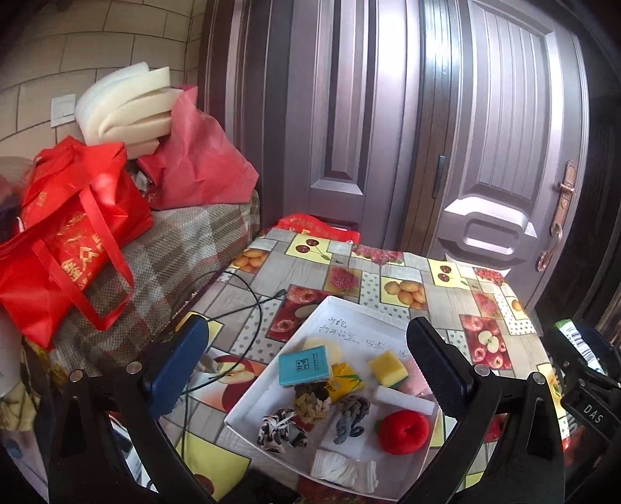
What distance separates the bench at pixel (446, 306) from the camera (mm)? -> about 506 mm
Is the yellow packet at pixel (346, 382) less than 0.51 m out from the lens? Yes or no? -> yes
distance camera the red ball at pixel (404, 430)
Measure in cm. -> about 22.6 cm
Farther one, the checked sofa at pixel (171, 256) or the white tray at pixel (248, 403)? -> the checked sofa
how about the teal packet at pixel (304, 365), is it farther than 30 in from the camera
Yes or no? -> no
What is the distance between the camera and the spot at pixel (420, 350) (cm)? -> about 8.7 cm
